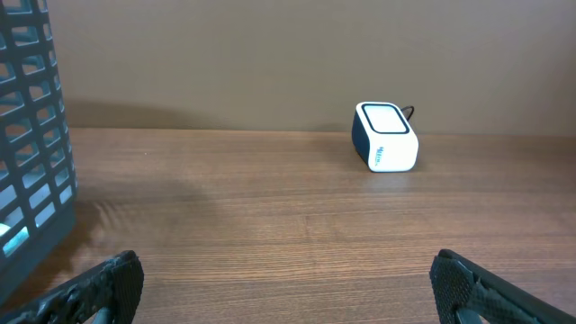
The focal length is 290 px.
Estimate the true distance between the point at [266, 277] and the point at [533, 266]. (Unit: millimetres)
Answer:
311 mm or so.
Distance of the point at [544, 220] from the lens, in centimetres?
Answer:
The depth is 41.9 cm.
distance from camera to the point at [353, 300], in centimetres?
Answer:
28.3 cm.
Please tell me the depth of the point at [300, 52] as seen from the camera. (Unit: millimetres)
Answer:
557 mm.
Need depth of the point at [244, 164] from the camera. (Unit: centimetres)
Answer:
Roughly 49.2 cm.
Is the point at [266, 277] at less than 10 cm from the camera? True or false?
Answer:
false
